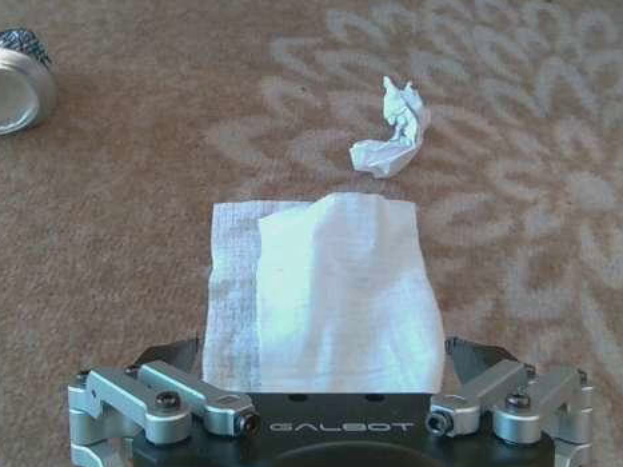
Straight-line distance, the crumpled scrap located at [394, 128] to the paper located at [324, 291]: 13.3 cm.
The segment joining the spot at pixel [378, 179] and the spot at pixel [583, 67] has a length of 20.9 cm.
Depth comparison of the spot at pixel [583, 67] and the crumpled scrap located at [394, 128]: the farther is the spot at pixel [583, 67].
From the viewpoint of this photo, the paper located at [324, 291] is 24.3 cm away.
From the camera's viewpoint, the closer of the spot at pixel [22, 39] and the spot at pixel [107, 26] is the spot at pixel [22, 39].
The distance between the lens and the spot at pixel [414, 118] is 31.5 cm.
